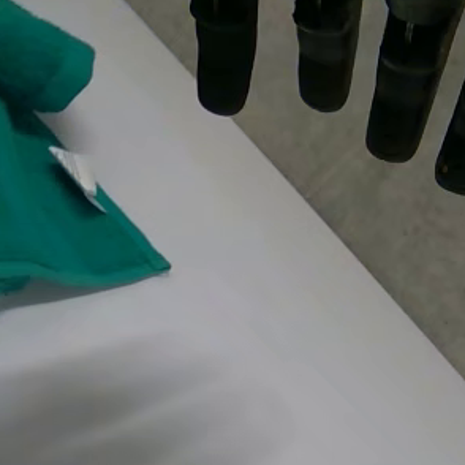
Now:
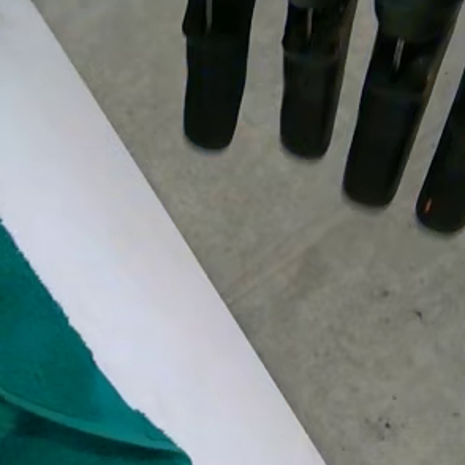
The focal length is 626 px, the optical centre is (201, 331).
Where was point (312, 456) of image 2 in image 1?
[415, 334]
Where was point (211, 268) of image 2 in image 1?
[284, 166]
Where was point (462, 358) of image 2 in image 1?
out of view
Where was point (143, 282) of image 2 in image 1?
[222, 184]
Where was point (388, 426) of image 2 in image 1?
out of view
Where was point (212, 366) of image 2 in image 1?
[303, 256]
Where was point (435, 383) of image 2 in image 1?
out of view
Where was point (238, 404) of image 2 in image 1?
[334, 289]
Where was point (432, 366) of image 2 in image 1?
out of view
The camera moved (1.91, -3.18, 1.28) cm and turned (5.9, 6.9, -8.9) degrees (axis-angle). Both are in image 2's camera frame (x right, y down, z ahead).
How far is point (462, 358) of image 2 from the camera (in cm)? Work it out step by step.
In image 1: out of view, so can't triangulate
Depth ≈ 60.7 cm
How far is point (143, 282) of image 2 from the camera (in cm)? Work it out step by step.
In image 1: (222, 184)
Lens distortion: small
Without the rotation = (222, 184) rotated by (-5.9, -6.9, 8.9) degrees = (164, 249)
Parallax in y = 249 − 282 = -33 px
Pixels from centre = 249 − 331 = -82 px
Depth = (focal length × move down − pixels from centre × move ahead) / parallax = (626 × (-3.18) − (-82) × 1.28) / (-33) = (-1990.68 − (-104.96)) / (-33) = -1885.72 / (-33) = 57.1 cm
